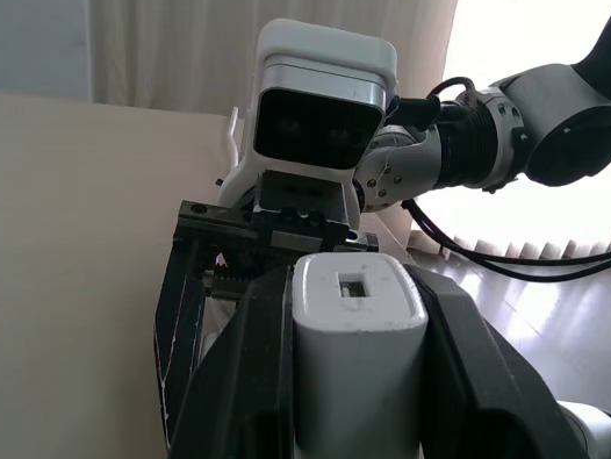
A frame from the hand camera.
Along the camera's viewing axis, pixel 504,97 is 28.0 cm out.
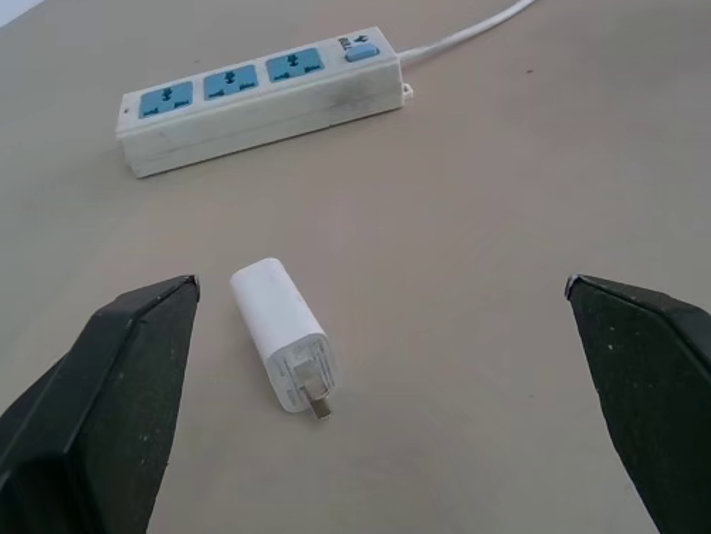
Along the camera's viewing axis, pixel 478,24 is 39.9 cm out.
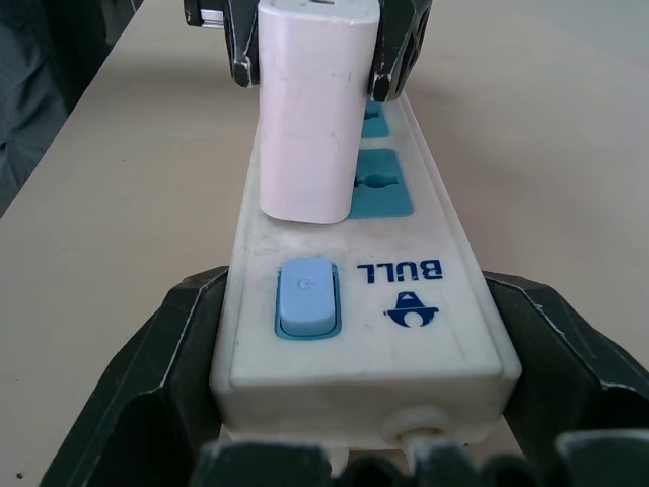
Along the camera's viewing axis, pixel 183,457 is 6.2 cm out.
